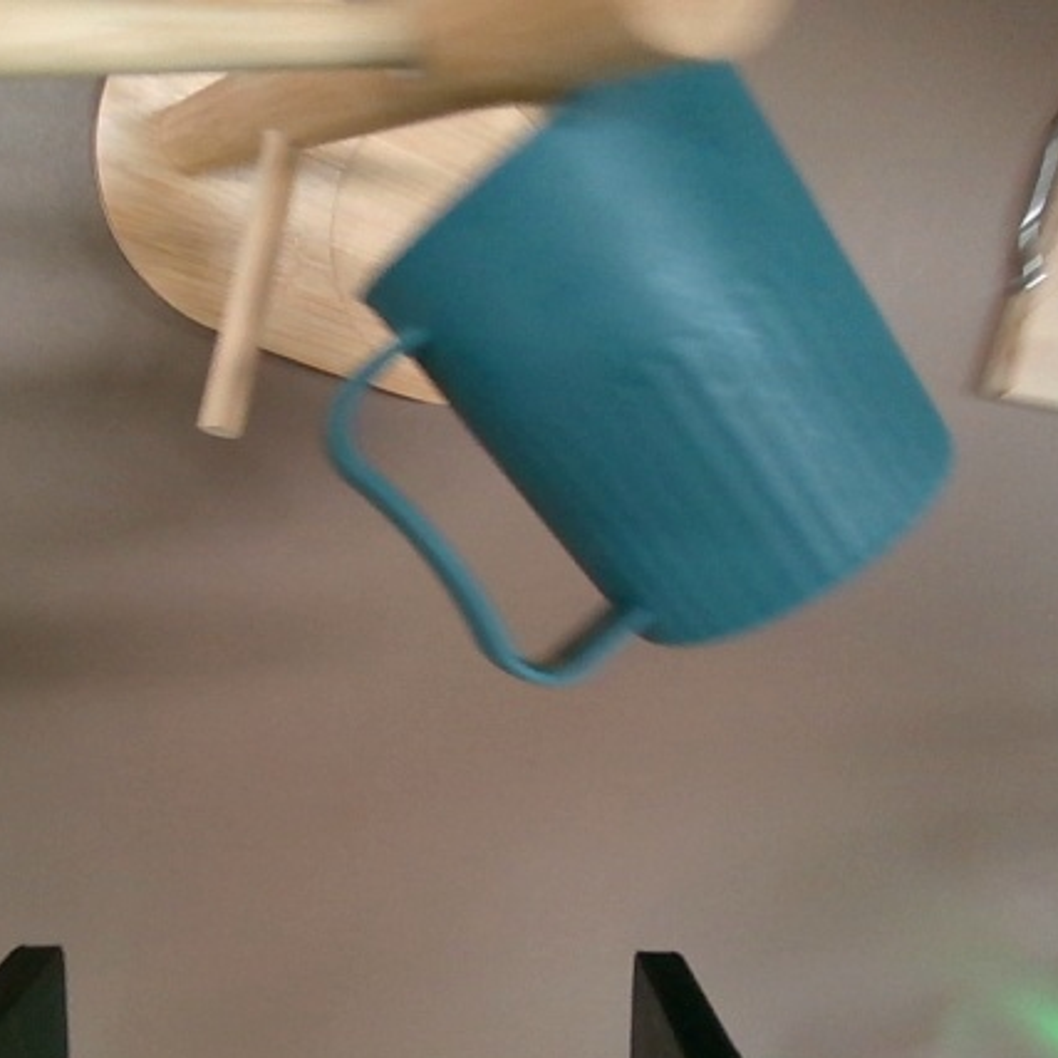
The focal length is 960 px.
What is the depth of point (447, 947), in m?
0.551
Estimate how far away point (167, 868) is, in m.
0.453
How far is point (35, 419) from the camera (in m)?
0.362
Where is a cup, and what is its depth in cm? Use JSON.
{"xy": [640, 310], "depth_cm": 16.0}
